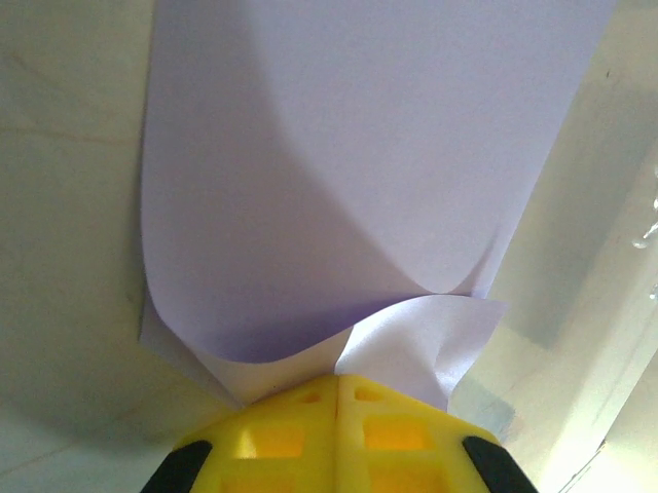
From where this photo was taken, how far away is pixel <568, 230>?
A: 0.14 m
B: 0.06 m
C: 0.09 m
D: 0.04 m
A
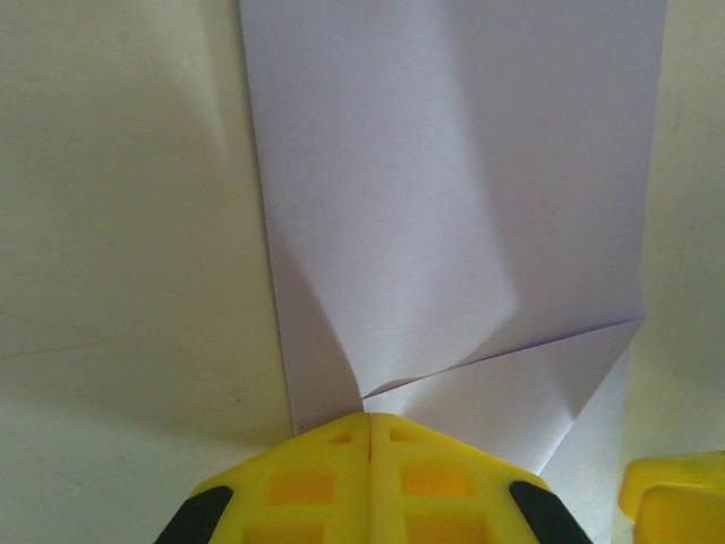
From where this photo was taken, how far away is pixel <508, 286>?
A: 0.02 m
B: 0.10 m
C: 0.05 m
B
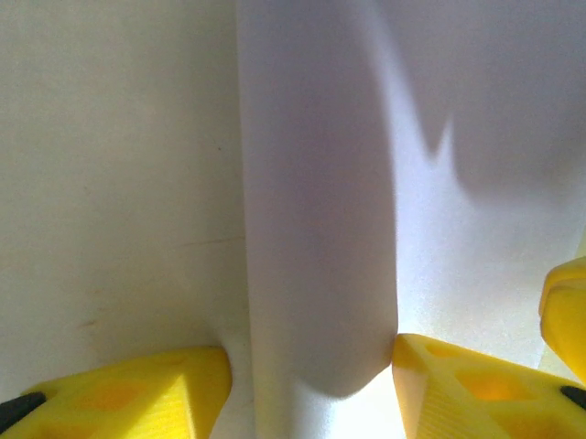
From where this photo was taken, how far away is pixel <17, 392>?
A: 0.08 m
B: 0.05 m
A
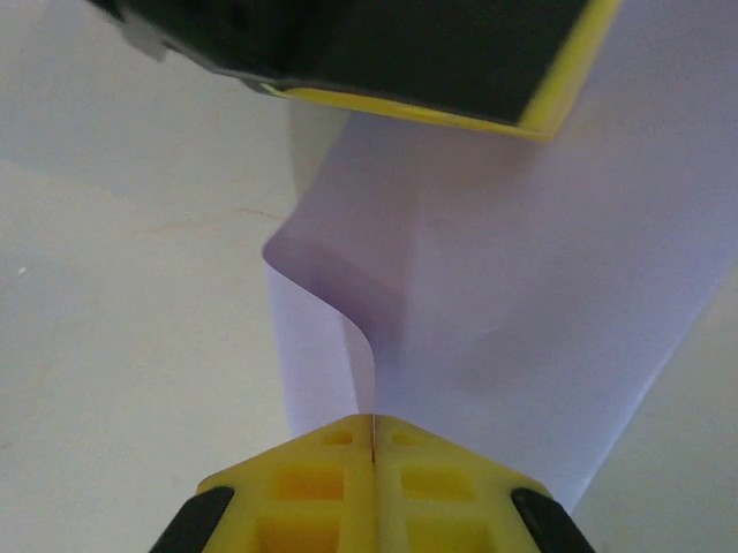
From where this photo was taken, how far away is pixel <590, 411>?
A: 0.14 m
B: 0.09 m
C: 0.06 m
B
